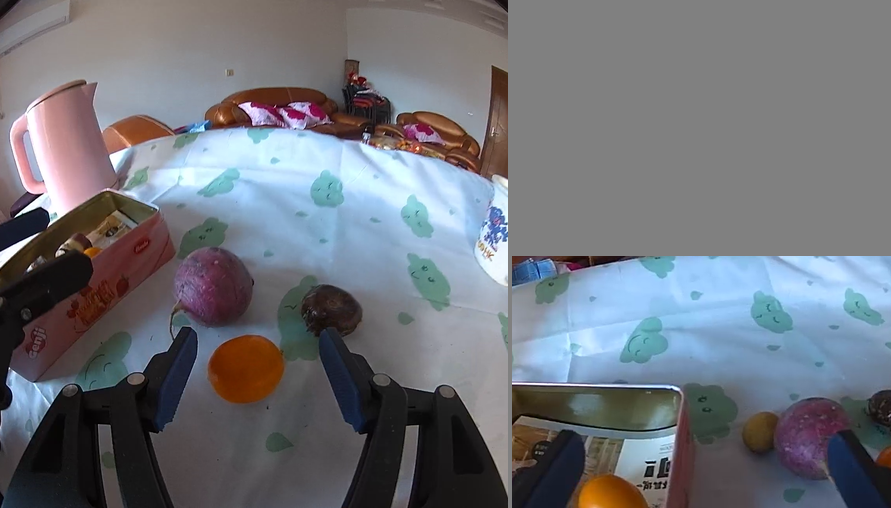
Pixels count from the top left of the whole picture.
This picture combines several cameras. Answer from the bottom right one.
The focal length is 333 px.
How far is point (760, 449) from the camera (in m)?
0.207
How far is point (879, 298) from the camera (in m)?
0.396
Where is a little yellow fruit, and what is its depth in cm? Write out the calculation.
Location: (760, 431)
Edges: (755, 453), (762, 412)
Size in the image = √((762 - 755)² + (453 - 412)²) = 42 px
Physical size ≈ 2.8 cm
Depth = focal length × physical size / size in the image = 333 × 2.8 / 42 = 22.2 cm
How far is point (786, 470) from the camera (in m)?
0.198
